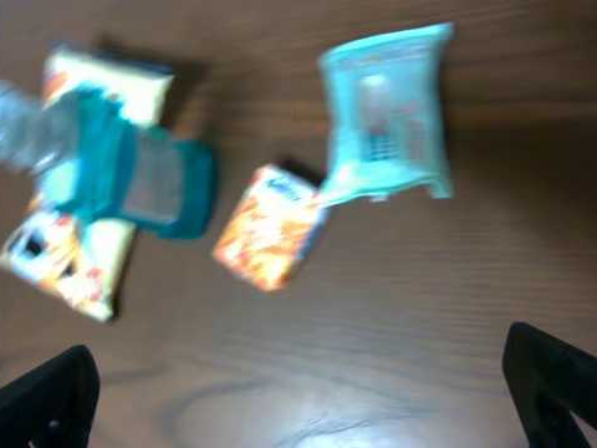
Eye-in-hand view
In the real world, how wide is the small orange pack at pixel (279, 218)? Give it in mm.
Around 57mm across.
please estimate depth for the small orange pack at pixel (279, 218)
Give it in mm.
The camera is 275mm from the small orange pack at pixel (279, 218).
